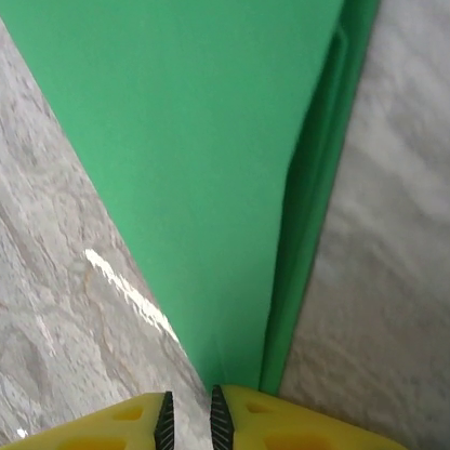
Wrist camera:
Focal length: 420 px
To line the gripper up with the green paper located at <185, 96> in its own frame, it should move 0.002 m left and 0.064 m up.
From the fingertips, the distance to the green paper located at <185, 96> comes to 0.065 m.
